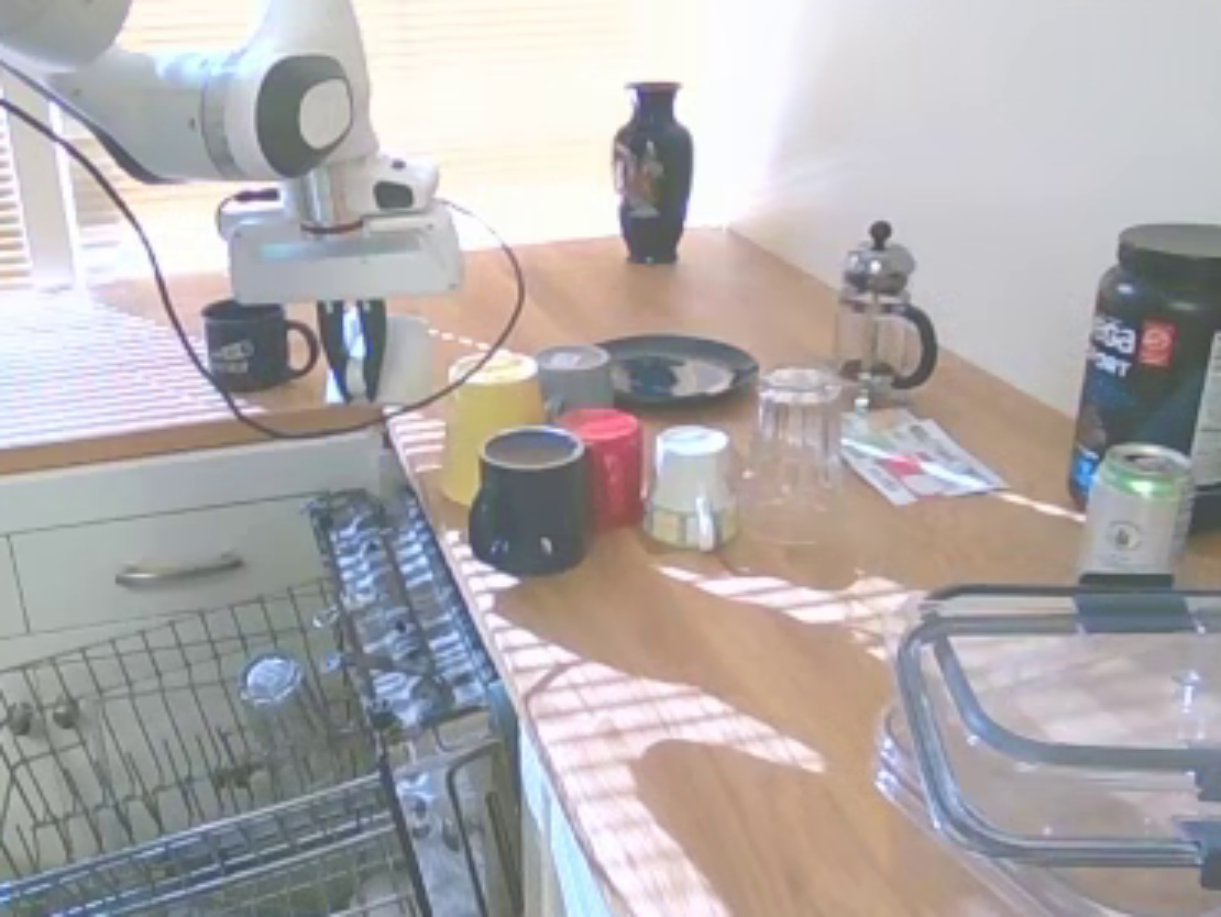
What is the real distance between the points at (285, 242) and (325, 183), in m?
0.08
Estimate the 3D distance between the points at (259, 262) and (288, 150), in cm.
18.2
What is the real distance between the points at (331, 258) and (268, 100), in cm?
19.4
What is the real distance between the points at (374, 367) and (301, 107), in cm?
27.3
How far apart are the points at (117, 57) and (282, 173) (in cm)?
14.2
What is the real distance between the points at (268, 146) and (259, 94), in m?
0.04
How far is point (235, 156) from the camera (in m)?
0.93
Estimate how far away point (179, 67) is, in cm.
93.9
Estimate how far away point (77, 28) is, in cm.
72.6
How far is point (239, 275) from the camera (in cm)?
109.6
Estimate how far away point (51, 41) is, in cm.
72.7
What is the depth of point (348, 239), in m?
1.06
